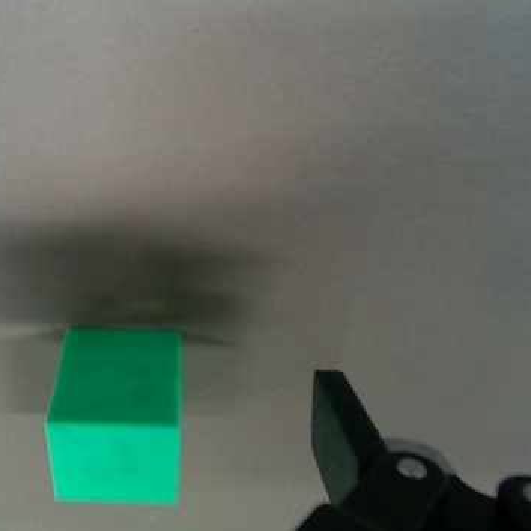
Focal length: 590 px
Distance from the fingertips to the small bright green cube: 19 mm.
